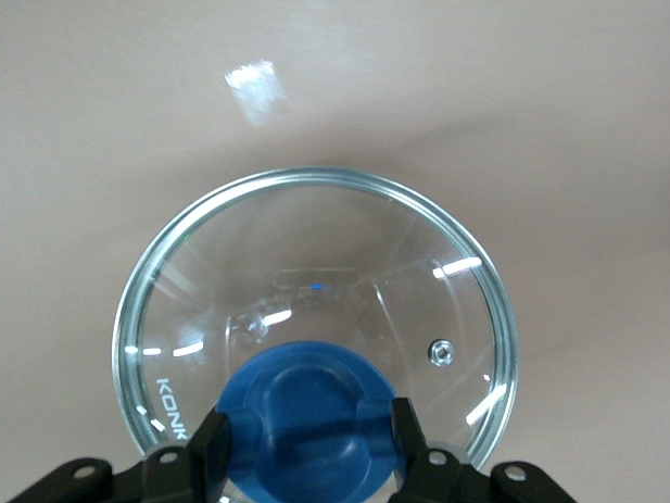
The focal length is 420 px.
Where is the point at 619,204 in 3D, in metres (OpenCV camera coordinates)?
(0.184, -0.030, 0.268)

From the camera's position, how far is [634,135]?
254 millimetres

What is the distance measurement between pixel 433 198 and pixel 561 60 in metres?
0.106

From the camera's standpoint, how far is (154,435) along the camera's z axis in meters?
0.190

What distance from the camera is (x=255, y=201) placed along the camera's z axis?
0.781 ft

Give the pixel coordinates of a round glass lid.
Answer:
(316, 316)

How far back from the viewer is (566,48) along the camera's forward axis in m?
0.238

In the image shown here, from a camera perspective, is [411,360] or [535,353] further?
[535,353]

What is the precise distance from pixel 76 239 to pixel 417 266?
213 millimetres

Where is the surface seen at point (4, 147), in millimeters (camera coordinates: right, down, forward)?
(-192, -61, 247)

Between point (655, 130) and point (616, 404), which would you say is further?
point (616, 404)

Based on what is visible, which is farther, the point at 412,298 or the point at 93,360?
the point at 93,360

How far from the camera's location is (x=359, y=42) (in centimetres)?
23.4

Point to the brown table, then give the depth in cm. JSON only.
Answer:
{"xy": [512, 89], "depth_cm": 24.4}

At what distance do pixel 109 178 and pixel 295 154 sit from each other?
0.113 m

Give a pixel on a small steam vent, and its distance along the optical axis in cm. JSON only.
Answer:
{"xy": [440, 352], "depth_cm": 25.7}

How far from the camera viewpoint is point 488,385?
0.255m

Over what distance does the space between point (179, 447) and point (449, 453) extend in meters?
0.075

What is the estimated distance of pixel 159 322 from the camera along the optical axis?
0.801 feet

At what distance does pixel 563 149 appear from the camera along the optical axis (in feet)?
0.839
